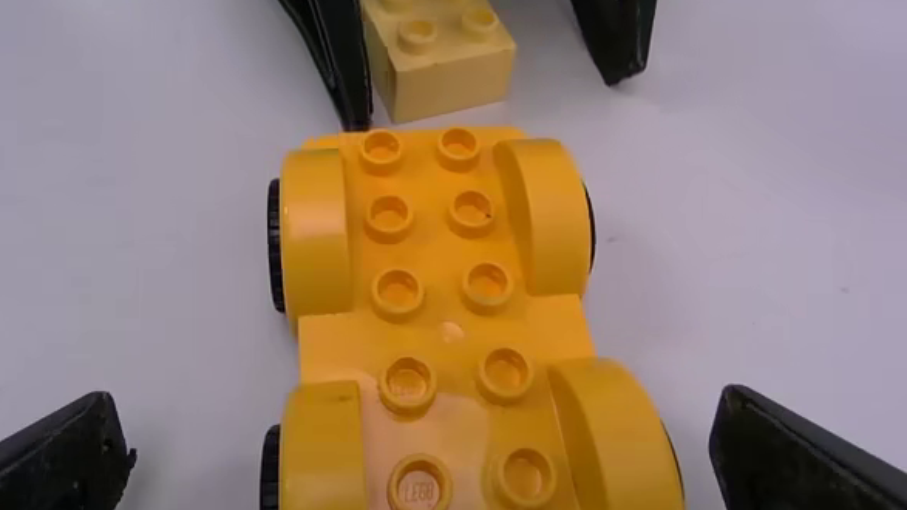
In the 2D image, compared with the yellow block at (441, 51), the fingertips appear lower.
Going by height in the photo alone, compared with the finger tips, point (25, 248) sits higher.
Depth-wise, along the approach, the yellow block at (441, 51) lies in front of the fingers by 7.9 centimeters.
